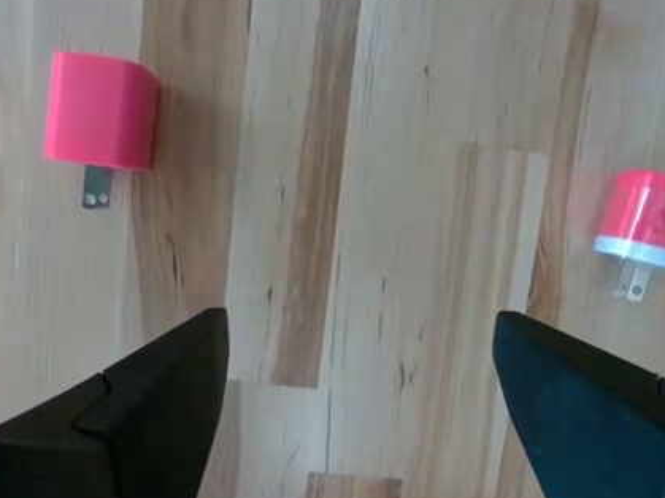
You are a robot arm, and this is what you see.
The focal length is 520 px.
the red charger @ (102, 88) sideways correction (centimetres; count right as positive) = -8.5
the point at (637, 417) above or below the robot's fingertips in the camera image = below
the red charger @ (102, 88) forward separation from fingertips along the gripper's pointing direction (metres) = 0.092
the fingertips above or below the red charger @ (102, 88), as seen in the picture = below
